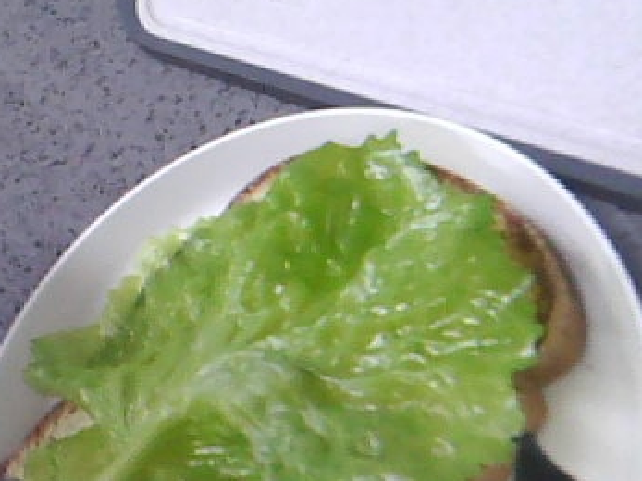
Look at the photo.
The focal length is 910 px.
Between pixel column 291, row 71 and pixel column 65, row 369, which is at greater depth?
pixel column 291, row 71
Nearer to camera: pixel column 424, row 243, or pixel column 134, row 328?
pixel column 424, row 243
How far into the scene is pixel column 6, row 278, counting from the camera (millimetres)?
roughly 314 mm
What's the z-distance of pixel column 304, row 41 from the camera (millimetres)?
roughly 298 mm
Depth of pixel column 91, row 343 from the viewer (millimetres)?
roughly 249 mm
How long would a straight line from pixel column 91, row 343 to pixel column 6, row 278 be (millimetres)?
roughly 82 mm
